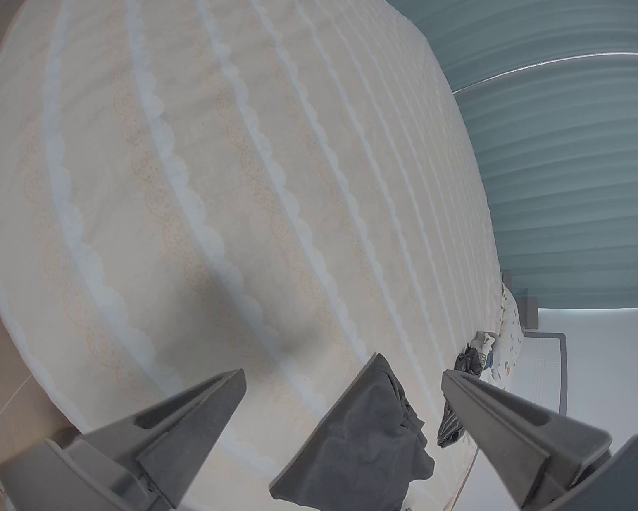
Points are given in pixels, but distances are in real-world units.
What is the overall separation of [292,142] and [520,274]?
1.879m

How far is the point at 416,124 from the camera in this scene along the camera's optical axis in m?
0.395

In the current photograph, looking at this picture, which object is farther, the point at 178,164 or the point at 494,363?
the point at 494,363

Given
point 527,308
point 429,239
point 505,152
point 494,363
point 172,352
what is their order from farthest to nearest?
point 527,308, point 505,152, point 494,363, point 429,239, point 172,352

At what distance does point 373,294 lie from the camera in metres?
0.247

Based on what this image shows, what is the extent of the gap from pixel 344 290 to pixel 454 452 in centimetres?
78.0

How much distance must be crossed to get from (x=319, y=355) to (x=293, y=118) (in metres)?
0.234

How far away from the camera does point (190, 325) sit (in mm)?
128

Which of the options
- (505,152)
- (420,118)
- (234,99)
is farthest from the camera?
(505,152)

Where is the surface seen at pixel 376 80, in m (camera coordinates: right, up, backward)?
(0.093, 0.312, -0.313)

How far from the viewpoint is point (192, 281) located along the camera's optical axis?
0.134 meters

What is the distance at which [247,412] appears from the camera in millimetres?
140

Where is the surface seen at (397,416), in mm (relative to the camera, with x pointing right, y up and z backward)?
(101, -216, -229)

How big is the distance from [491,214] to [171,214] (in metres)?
1.701

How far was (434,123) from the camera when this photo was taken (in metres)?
0.481

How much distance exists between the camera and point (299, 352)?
177 mm

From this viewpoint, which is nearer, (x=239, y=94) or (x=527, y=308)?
(x=239, y=94)

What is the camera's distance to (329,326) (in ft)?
0.662

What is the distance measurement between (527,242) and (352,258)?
1655 mm

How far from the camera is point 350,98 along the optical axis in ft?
0.854

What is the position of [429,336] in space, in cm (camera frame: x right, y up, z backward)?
(19.9, -14.6, -33.9)

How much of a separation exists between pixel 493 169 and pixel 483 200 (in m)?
0.477

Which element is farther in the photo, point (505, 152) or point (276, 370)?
point (505, 152)
